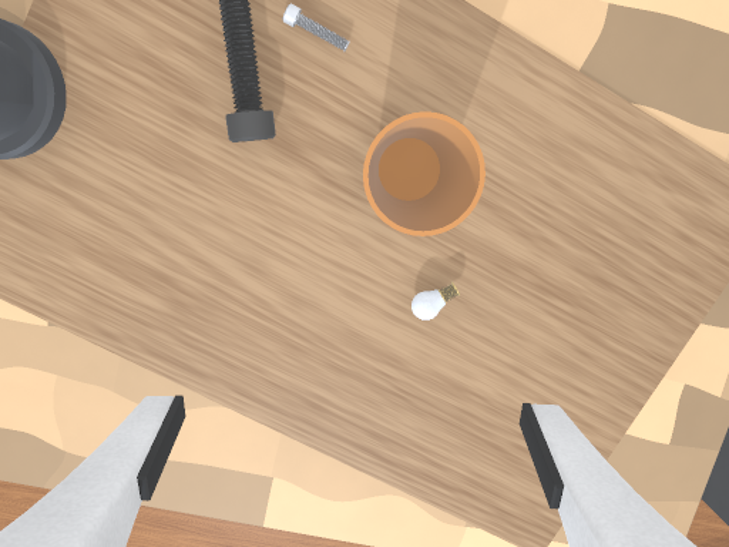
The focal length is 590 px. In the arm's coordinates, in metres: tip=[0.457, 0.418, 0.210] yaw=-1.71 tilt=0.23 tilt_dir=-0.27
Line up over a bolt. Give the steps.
Bolt: pixel (244, 76)
Where the gripper would land: (344, 227)
Gap right in the picture ~ -0.067 m
Gap up in the picture ~ 0.098 m
Picture right, in the arm's axes = (cos(yaw), sin(yaw)) = (cos(-1.71), sin(-1.71)) = (-0.139, -0.990)
Picture up, in the arm's axes = (-sin(yaw), cos(yaw)) = (0.990, -0.139)
Move = gap right * picture right + gap up * picture up = -0.067 * (-0.139, -0.990) + 0.098 * (0.990, -0.139) = (0.106, 0.053) m
Target = tip + move = (0.457, 0.418) + (0.106, 0.053) = (0.563, 0.471) m
Length of the move = sqrt(0.106**2 + 0.053**2) = 0.119 m
Lined up before the move (within 0.02 m)? 0.119 >= 0.02, so no
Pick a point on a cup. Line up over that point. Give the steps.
Cup: pixel (423, 174)
Where the gripper would land: (344, 227)
Gap right in the picture ~ 0.054 m
Gap up in the picture ~ 0.039 m
Picture right, in the arm's axes = (cos(yaw), sin(yaw)) = (cos(-1.71), sin(-1.71)) = (-0.139, -0.990)
Picture up, in the arm's axes = (-sin(yaw), cos(yaw)) = (0.990, -0.139)
Move = gap right * picture right + gap up * picture up = 0.054 * (-0.139, -0.990) + 0.039 * (0.990, -0.139) = (0.031, -0.059) m
Target = tip + move = (0.457, 0.418) + (0.031, -0.059) = (0.488, 0.359) m
Length of the move = sqrt(0.031**2 + (-0.059)**2) = 0.067 m
Lined up before the move (within 0.02 m)? 0.067 >= 0.02, so no
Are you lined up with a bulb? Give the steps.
Bulb: pixel (432, 302)
Where the gripper would land: (344, 227)
Gap right in the picture ~ 0.063 m
Gap up in the picture ~ -0.050 m
Picture right, in the arm's axes = (cos(yaw), sin(yaw)) = (cos(-1.71), sin(-1.71)) = (-0.139, -0.990)
Picture up, in the arm's axes = (-sin(yaw), cos(yaw)) = (0.990, -0.139)
Move = gap right * picture right + gap up * picture up = 0.063 * (-0.139, -0.990) + (-0.050) * (0.990, -0.139) = (-0.058, -0.055) m
Target = tip + move = (0.457, 0.418) + (-0.058, -0.055) = (0.399, 0.363) m
Length of the move = sqrt((-0.058)**2 + (-0.055)**2) = 0.080 m
Lined up (within 0.02 m)? 0.080 >= 0.02, so no
